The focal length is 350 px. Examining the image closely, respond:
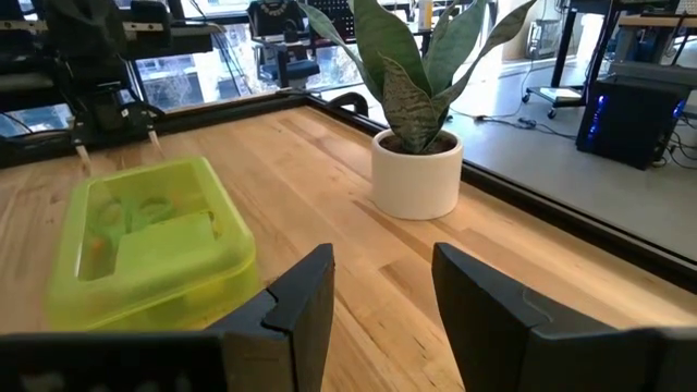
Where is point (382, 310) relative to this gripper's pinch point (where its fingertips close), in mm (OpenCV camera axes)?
(12, 71, 167)

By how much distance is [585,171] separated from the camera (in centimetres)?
246.0

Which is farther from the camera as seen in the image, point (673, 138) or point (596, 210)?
point (673, 138)

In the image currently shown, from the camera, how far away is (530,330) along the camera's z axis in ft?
0.189

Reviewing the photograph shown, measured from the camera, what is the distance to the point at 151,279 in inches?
9.15

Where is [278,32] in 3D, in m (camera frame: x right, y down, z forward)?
(-0.716, -1.552, 3.305)

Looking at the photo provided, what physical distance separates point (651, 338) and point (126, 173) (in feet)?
1.442

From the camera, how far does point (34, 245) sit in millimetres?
363

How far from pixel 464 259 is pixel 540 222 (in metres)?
0.325

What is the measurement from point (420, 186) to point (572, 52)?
16.645 ft

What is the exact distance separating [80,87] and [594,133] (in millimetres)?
3117

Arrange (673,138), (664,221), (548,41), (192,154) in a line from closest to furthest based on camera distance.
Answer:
(192,154) < (664,221) < (673,138) < (548,41)

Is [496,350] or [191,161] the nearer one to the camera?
[496,350]

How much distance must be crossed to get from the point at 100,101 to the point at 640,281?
74.4cm

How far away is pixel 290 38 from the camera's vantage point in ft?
10.387

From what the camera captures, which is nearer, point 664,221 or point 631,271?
point 631,271

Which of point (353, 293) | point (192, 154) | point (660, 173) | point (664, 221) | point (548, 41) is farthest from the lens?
point (548, 41)

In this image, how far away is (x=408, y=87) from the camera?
1.001 feet

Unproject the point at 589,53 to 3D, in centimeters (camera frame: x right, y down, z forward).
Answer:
(282.4, -171.6, 418.8)

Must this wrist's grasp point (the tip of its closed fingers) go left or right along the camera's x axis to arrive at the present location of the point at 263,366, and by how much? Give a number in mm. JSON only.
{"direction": "left", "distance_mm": 22}

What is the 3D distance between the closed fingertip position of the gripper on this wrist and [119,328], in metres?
0.215

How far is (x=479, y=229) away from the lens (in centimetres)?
36.4

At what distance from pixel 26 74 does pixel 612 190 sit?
2.780m

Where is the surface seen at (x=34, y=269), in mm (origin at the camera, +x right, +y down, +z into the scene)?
(-303, 69, 330)

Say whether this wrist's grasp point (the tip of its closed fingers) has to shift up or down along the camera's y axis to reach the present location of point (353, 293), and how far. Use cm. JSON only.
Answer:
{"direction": "down", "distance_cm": 6.2}

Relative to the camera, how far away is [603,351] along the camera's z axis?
43mm

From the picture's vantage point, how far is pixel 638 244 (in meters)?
0.307
